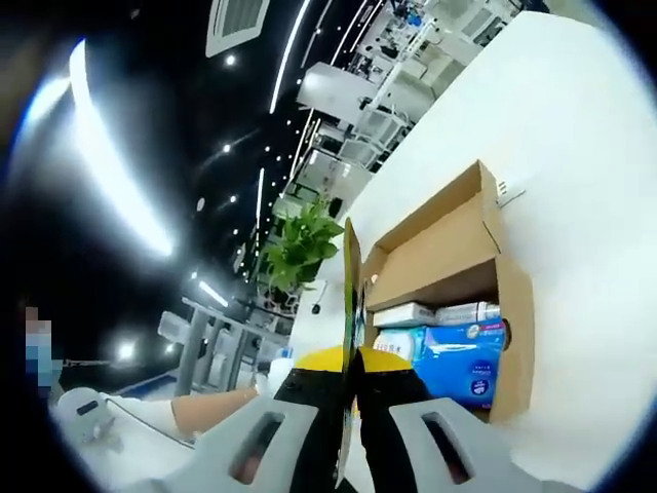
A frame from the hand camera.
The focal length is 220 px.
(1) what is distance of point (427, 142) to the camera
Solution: 61.0 cm
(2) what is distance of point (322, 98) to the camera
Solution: 437.7 cm
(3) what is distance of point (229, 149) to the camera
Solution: 298.8 cm
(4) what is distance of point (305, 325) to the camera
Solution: 128.2 cm
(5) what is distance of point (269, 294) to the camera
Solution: 533.9 cm
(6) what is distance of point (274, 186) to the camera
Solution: 541.7 cm
